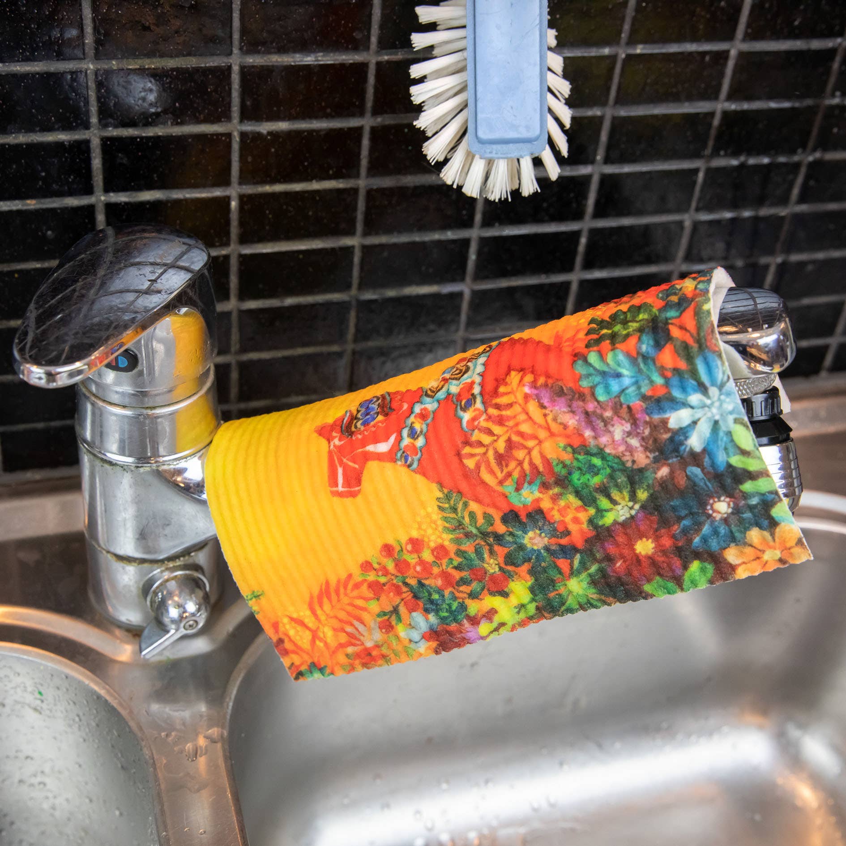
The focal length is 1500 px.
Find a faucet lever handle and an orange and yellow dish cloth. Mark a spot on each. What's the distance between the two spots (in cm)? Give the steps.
Faucet lever handle: pixel (113, 303), depth ≈ 51.2 cm
Orange and yellow dish cloth: pixel (502, 488), depth ≈ 55.1 cm
Offset in the image plane ≈ 15.0 cm
Depth offset = 55.1 - 51.2 = 3.9 cm
Distance = sqrt(offset in the image plane^2 + depth offset^2) = sqrt(15.0^2 + 3.9^2) = 15.5 cm
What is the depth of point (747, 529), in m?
0.53
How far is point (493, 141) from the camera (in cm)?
57.1
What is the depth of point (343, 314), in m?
0.66
